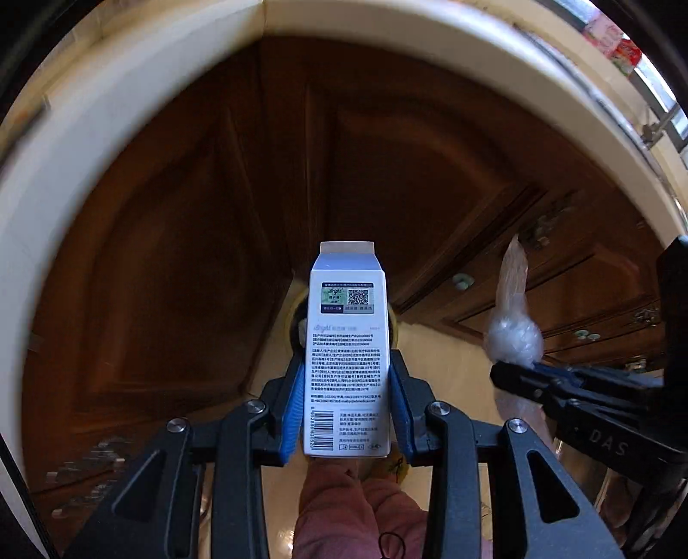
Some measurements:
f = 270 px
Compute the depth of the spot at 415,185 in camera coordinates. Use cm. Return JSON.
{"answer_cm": 29.6}

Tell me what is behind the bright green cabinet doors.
The cabinet doors are dark brown, not bright green, and they are closed, so what is behind them can't be seen.

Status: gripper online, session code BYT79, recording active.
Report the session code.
BYT79

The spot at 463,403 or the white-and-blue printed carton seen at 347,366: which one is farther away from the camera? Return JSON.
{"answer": "spot at 463,403"}

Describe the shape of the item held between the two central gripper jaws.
It is a tall, narrow rectangular box.

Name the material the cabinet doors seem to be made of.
Wood

